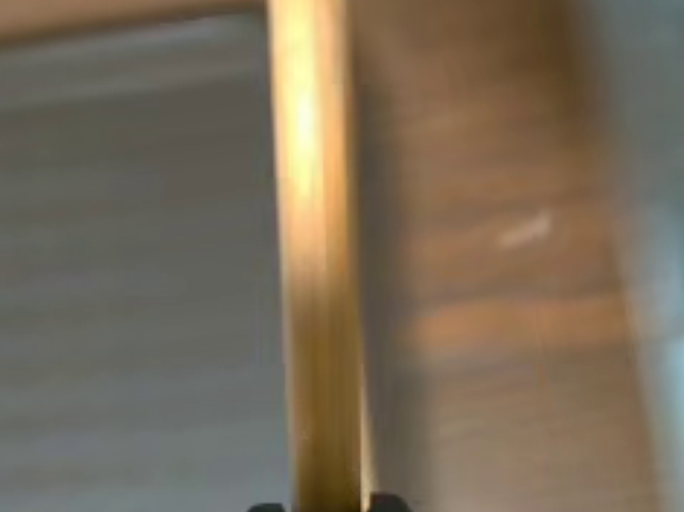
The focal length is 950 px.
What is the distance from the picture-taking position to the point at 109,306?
31.2 centimetres

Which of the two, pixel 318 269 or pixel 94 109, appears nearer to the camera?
pixel 318 269

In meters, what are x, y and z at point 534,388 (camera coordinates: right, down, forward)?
(0.059, 0.040, 0.290)

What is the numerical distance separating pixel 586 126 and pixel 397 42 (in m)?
0.068

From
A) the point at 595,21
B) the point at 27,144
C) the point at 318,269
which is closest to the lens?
the point at 318,269

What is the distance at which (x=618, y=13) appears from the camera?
29.7cm

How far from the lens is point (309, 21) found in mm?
82

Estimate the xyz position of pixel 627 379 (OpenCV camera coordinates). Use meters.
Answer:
(0.086, 0.037, 0.287)

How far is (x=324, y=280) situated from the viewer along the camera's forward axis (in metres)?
0.083

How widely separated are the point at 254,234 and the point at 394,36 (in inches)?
3.16

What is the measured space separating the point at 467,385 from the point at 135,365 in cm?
10.7

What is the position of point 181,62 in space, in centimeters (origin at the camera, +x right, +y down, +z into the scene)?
(-5.4, -6.6, 31.9)

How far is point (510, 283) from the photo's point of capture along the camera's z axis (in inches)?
11.65

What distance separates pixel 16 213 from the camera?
1.057 feet

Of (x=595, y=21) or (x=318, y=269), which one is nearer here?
(x=318, y=269)

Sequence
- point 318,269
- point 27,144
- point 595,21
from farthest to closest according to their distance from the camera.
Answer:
1. point 27,144
2. point 595,21
3. point 318,269

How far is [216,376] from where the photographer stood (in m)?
0.304

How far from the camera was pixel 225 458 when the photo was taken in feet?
0.982

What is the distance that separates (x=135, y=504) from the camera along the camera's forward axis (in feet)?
0.989

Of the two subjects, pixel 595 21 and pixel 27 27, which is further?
pixel 27 27

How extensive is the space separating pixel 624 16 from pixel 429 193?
83mm

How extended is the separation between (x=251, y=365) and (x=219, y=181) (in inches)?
2.41

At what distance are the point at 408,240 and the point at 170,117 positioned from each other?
3.58 inches
